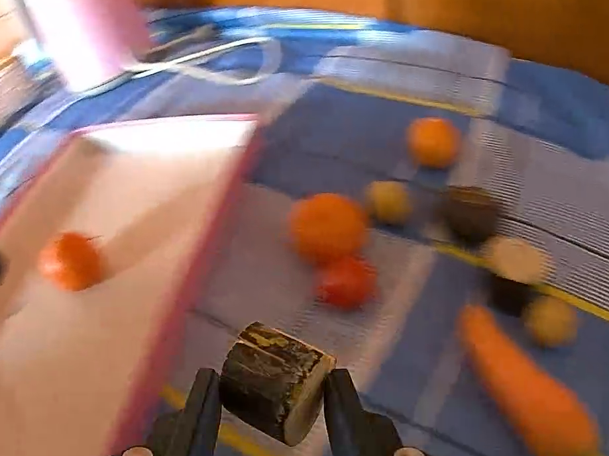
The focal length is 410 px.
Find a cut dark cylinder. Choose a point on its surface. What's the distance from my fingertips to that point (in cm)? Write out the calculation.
Where the fingertips would meet: pixel (275, 383), depth ~ 12.9 cm
Cut dark cylinder: pixel (274, 375), depth ~ 10.9 cm
Forward = object depth - fingertip depth = 10.9 - 12.9 = -2.0 cm
Right of the fingertips ~ 0.0 cm
Down from the fingertips ~ -0.8 cm
Total distance = sqrt(forward**2 + right**2 + down**2) = sqrt((-2.0)**2 + 0.0**2 + (-0.8)**2) = 2.2 cm
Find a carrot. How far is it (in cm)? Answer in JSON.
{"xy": [551, 420], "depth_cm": 13.4}
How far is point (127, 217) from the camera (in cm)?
29.4
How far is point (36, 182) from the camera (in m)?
0.313
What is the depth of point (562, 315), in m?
0.169
